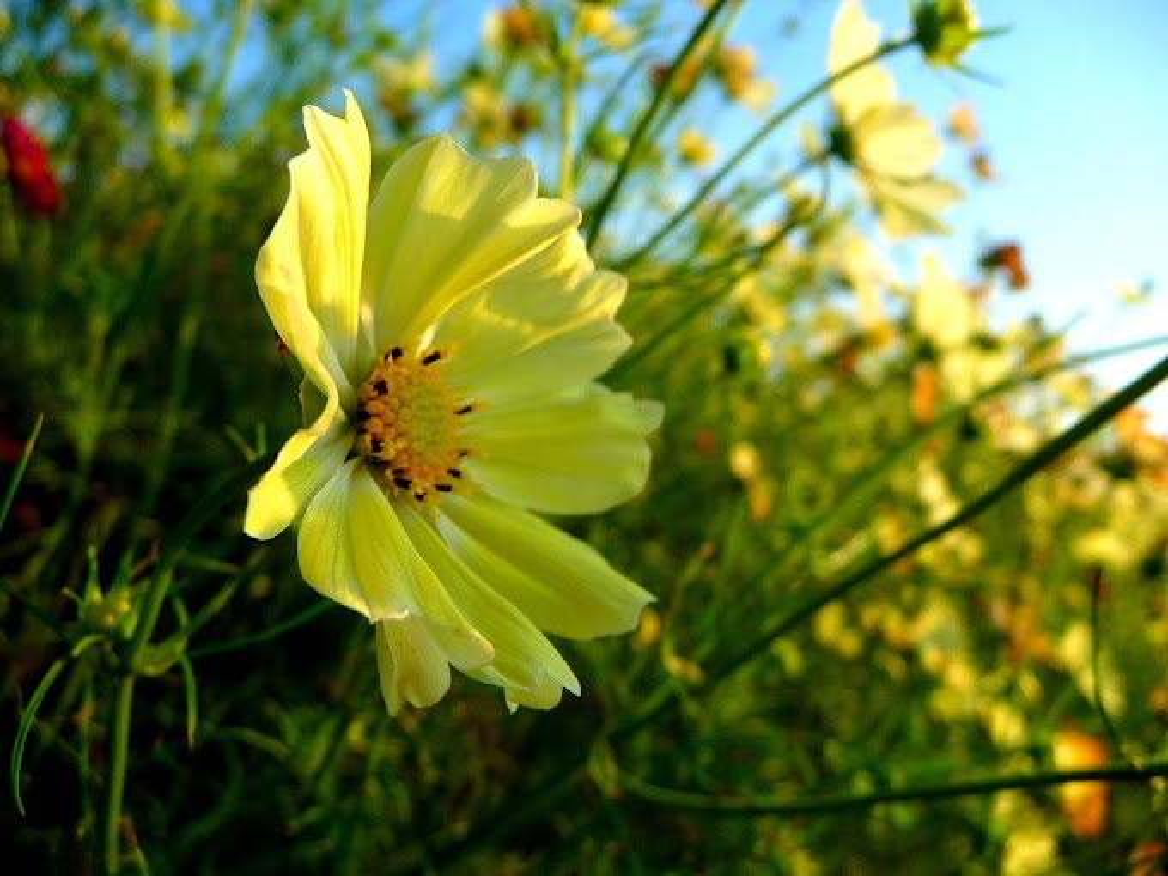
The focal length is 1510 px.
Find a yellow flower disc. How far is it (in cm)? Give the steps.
Pixel: (411, 425)
Endpoints: (394, 347), (428, 500)
Size in pixels = sqrt((428 - 394)^2 + (500 - 347)^2) = 157 px
Physical size ≈ 1.7 cm
Distance from the camera = focal length * physical size / size in pixels = 1510 * 1.7 / 157 = 16.4 cm
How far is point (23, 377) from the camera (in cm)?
30.6
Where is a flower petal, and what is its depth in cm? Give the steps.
Pixel: (322, 246)
Endpoints: (315, 380), (346, 91)
Size in pixels = sqrt((346 - 315)^2 + (380 - 91)^2) = 291 px
Physical size ≈ 2.9 cm
Distance from the camera = focal length * physical size / size in pixels = 1510 * 2.9 / 291 = 15.0 cm
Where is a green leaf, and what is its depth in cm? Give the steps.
Pixel: (35, 710)
Endpoints: (12, 797), (85, 636)
Size in pixels = sqrt((85 - 12)^2 + (797 - 636)^2) = 177 px
Physical size ≈ 1.7 cm
Distance from the camera = focal length * physical size / size in pixels = 1510 * 1.7 / 177 = 14.5 cm
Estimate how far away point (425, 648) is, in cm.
14.9
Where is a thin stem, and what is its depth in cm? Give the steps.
Pixel: (146, 632)
Endpoints: (105, 866), (267, 454)
Size in pixels = sqrt((267 - 105)^2 + (866 - 454)^2) = 443 px
Physical size ≈ 4.2 cm
Distance from the camera = focal length * physical size / size in pixels = 1510 * 4.2 / 443 = 14.3 cm
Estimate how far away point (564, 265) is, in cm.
17.7
